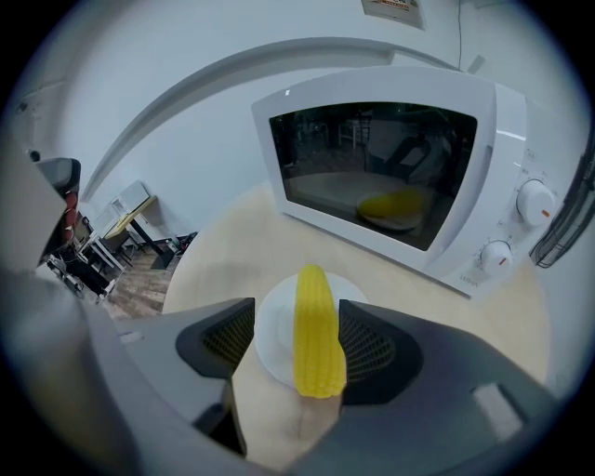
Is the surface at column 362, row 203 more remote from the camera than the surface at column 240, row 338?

Yes.

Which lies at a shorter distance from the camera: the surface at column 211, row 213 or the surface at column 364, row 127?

In this photo, of the surface at column 211, row 213 and the surface at column 364, row 127, the one closer to the camera is the surface at column 364, row 127.

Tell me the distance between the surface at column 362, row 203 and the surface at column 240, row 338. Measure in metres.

The surface at column 240, row 338 lies at a distance from the surface at column 362, row 203 of about 0.205m.

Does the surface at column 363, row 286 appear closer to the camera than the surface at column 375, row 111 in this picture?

No.

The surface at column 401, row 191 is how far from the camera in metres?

Along the camera's viewing axis, the surface at column 401, row 191 is 0.140m out.

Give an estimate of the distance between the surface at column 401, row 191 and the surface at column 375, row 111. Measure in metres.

From the surface at column 401, row 191 to the surface at column 375, row 111 it is 0.093m.

